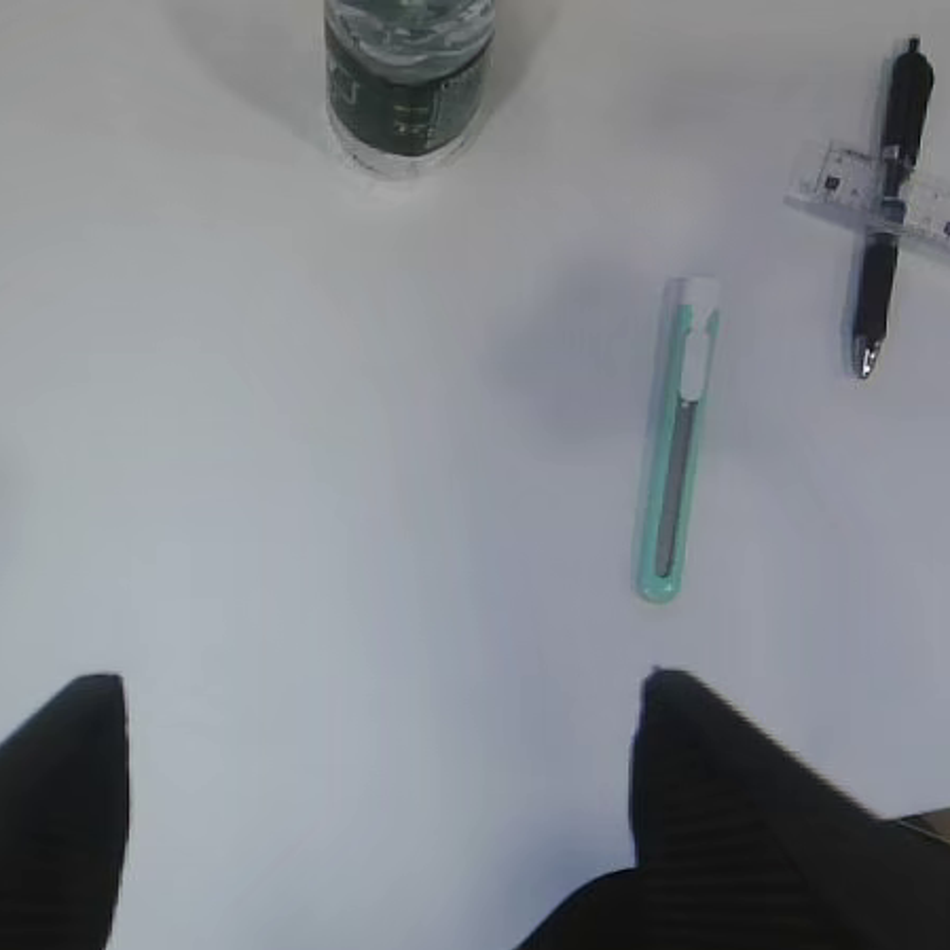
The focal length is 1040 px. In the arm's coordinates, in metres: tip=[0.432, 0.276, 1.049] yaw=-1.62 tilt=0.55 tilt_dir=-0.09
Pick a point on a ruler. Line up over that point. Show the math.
Ruler: at (932, 206)
Spot straight below the gripper: (351, 688)
Gap right in the image ≈ 0.234 m
Gap up in the image ≈ 0.195 m
Image right, in the arm's axes = (cos(yaw), sin(yaw)) = (cos(-1.62), sin(-1.62)) = (-0.049, -0.999)
Image up, in the arm's axes = (-sin(yaw), cos(yaw)) = (0.999, -0.049)
Move = gap right * image right + gap up * image up = 0.234 * (-0.049, -0.999) + 0.195 * (0.999, -0.049) = (0.183, -0.243) m
New position = tip + move = (0.432, 0.276) + (0.183, -0.243) = (0.615, 0.033) m
Distance to move = sqrt(0.183^2 + (-0.243)^2) = 0.304 m
Already lined up (within 0.02 m)? 0.304 >= 0.02, so no
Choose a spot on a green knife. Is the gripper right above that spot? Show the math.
Green knife: at (678, 466)
Spot straight below the gripper: (351, 688)
Gap right in the image ≈ 0.125 m
Gap up in the image ≈ 0.085 m
Image right, in the arm's axes = (cos(yaw), sin(yaw)) = (cos(-1.62), sin(-1.62)) = (-0.049, -0.999)
Image up, in the arm's axes = (-sin(yaw), cos(yaw)) = (0.999, -0.049)
Move = gap right * image right + gap up * image up = 0.125 * (-0.049, -0.999) + 0.085 * (0.999, -0.049) = (0.079, -0.129) m
New position = tip + move = (0.432, 0.276) + (0.079, -0.129) = (0.511, 0.147) m
Distance to move = sqrt(0.079^2 + (-0.129)^2) = 0.151 m
Lined up (within 0.02 m)? 0.151 >= 0.02, so no
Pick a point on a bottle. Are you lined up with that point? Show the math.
Bottle: at (409, 75)
Spot straight below the gripper: (351, 688)
Gap right in the image ≈ 0.016 m
Gap up in the image ≈ 0.201 m
Image right, in the arm's axes = (cos(yaw), sin(yaw)) = (cos(-1.62), sin(-1.62)) = (-0.049, -0.999)
Image up, in the arm's axes = (-sin(yaw), cos(yaw)) = (0.999, -0.049)
Move = gap right * image right + gap up * image up = 0.016 * (-0.049, -0.999) + 0.201 * (0.999, -0.049) = (0.200, -0.026) m
New position = tip + move = (0.432, 0.276) + (0.200, -0.026) = (0.632, 0.250) m
Distance to move = sqrt(0.200^2 + (-0.026)^2) = 0.202 m
Lined up (within 0.02 m)? 0.202 >= 0.02, so no
